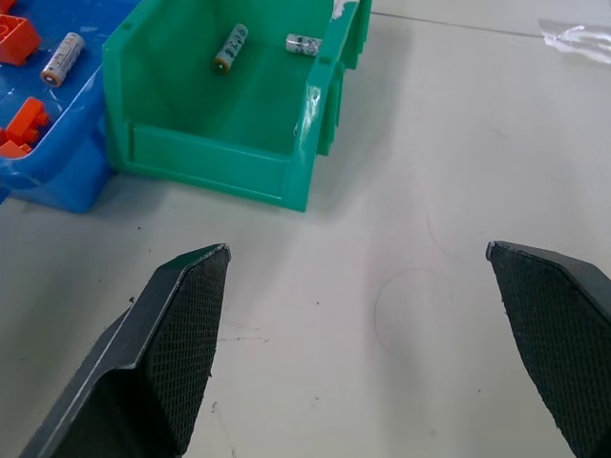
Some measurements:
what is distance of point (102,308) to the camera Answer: 19.8 centimetres
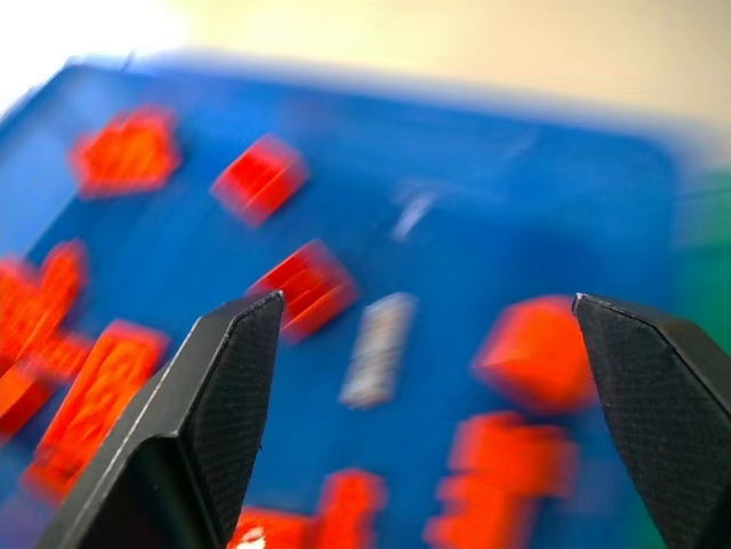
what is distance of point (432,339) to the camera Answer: 18.7 centimetres
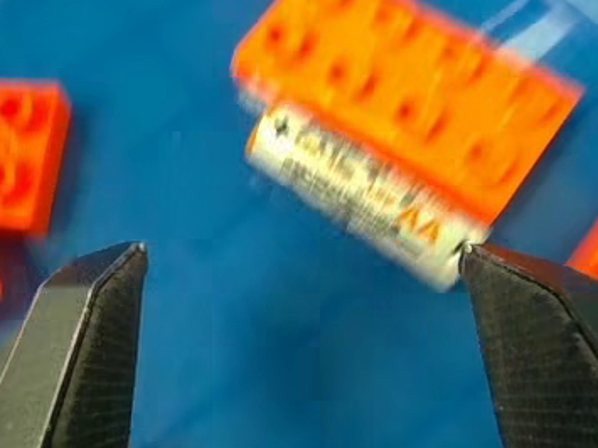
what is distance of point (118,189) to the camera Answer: 14.1 centimetres
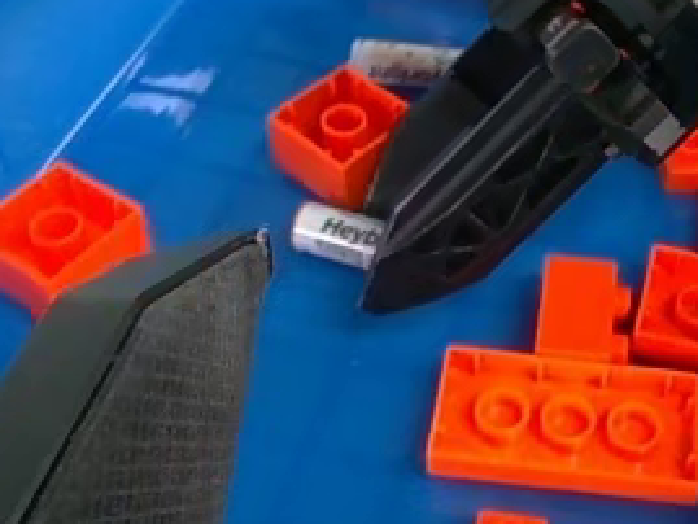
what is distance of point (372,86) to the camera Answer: 28.1 centimetres
